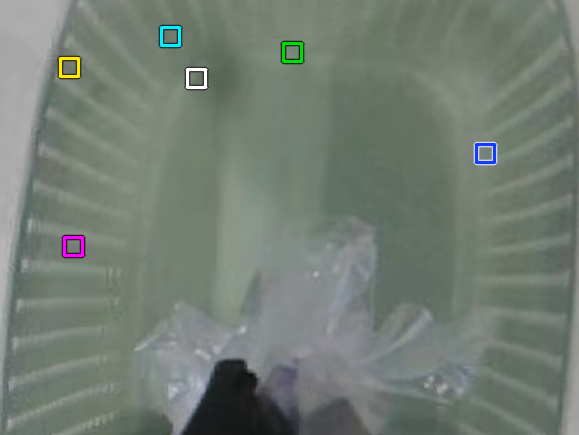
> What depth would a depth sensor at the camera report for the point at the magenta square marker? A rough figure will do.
roughly 28 centimeters
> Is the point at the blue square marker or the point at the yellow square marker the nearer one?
the point at the yellow square marker
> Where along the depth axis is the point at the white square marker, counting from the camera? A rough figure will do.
roughly 33 centimeters
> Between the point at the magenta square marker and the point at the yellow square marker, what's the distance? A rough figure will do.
roughly 6 centimeters
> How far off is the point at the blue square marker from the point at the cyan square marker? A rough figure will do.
roughly 12 centimeters
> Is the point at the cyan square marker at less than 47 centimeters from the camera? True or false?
true
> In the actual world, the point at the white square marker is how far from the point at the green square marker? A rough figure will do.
roughly 4 centimeters
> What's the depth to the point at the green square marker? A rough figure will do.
roughly 32 centimeters
